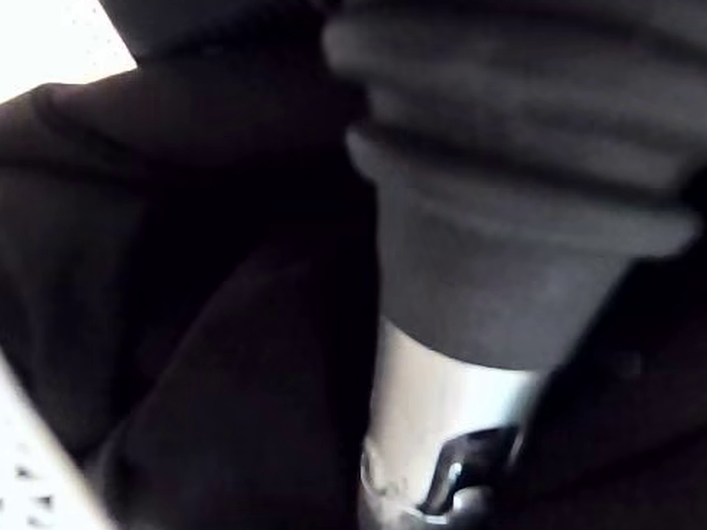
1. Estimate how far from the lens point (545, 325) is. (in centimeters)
About 6.4 centimeters from the camera.
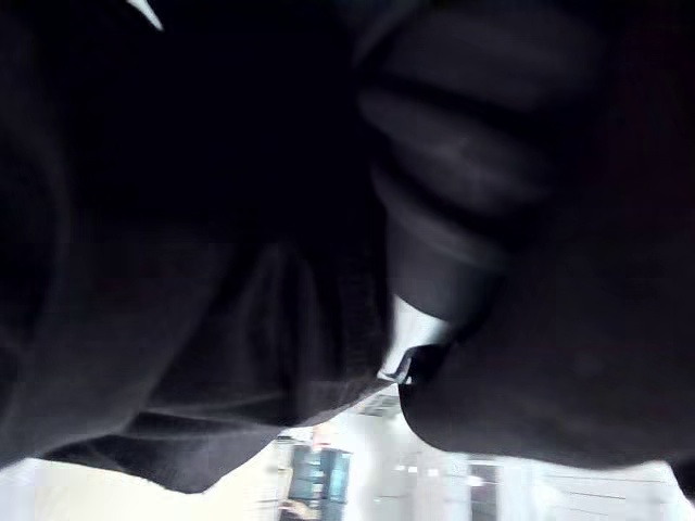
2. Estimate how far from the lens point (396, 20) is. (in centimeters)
About 4.8 centimeters from the camera.
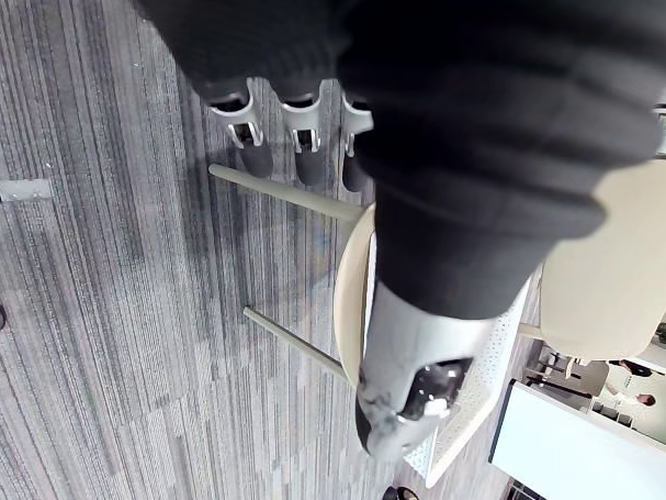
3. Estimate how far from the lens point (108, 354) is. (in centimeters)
About 63.4 centimeters from the camera.
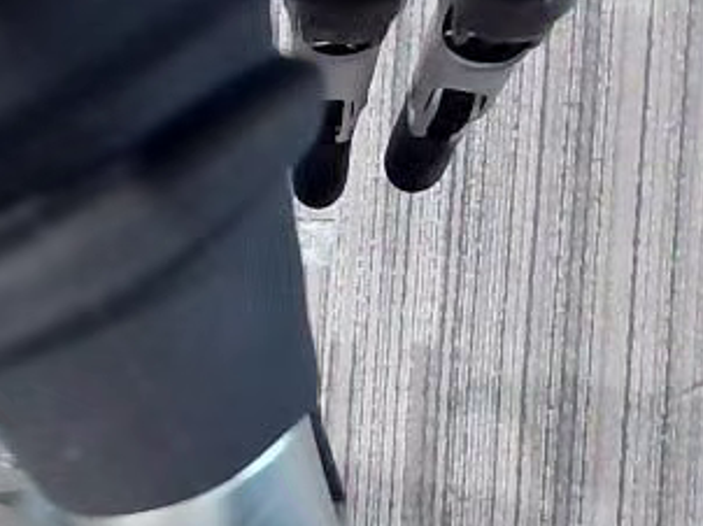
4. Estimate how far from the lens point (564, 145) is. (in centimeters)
About 47.5 centimeters from the camera.
